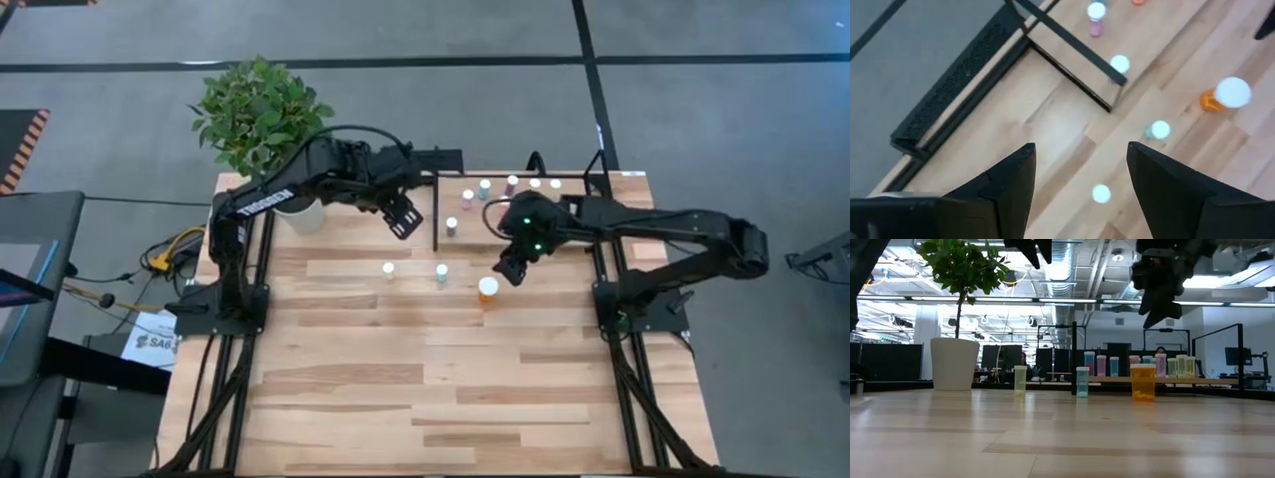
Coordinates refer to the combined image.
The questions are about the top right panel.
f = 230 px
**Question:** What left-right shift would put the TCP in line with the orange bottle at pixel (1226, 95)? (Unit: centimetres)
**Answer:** Roughly 23.2 cm to the right.

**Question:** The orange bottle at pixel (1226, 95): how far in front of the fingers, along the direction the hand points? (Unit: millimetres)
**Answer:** 225 mm in the pointing direction.

